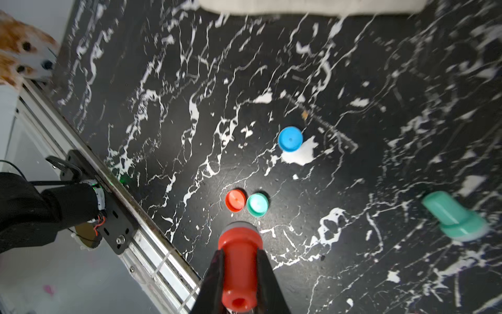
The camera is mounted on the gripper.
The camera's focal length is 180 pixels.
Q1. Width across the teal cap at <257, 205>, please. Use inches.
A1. 1.1 in

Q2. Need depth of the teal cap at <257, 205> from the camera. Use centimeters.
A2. 21.5 cm

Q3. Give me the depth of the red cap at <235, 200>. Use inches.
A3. 8.9 in

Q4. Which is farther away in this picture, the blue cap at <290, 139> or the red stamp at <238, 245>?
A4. the blue cap

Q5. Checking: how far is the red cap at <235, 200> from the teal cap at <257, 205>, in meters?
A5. 0.029 m

